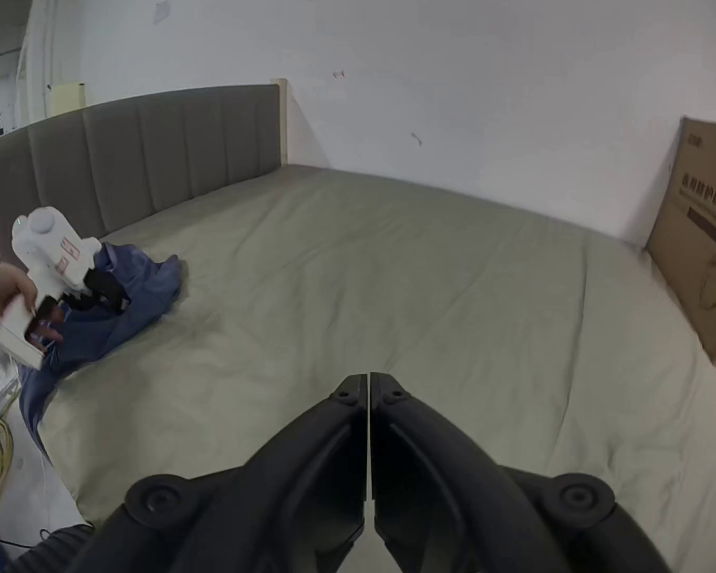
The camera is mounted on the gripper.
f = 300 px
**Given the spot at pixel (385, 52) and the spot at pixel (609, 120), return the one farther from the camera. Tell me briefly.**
The farther one is the spot at pixel (385, 52).

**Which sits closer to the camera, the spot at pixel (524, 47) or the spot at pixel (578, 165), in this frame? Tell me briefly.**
The spot at pixel (524, 47) is closest.

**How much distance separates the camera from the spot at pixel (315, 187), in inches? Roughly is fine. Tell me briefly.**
Maybe 37 inches.

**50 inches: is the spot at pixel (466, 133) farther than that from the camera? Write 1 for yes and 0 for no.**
0

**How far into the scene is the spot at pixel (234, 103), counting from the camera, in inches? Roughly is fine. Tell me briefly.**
34 inches.

